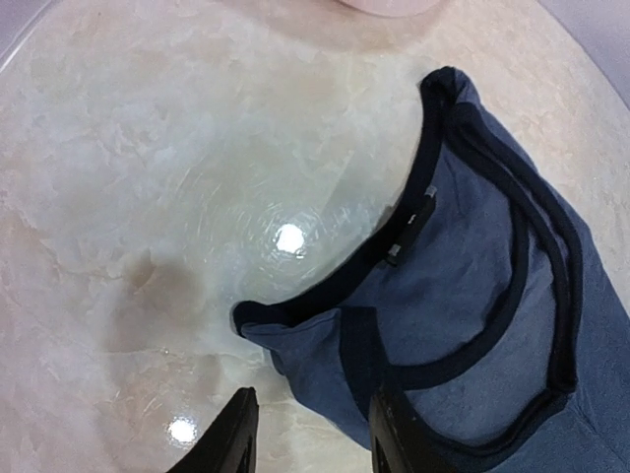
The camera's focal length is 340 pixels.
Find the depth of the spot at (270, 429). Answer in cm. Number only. 16.9
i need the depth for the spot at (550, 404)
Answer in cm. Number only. 20.6
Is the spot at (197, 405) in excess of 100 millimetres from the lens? yes
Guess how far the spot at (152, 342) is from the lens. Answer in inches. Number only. 6.3
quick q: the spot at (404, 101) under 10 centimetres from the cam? no
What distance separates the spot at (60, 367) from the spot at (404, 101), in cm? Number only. 27.3
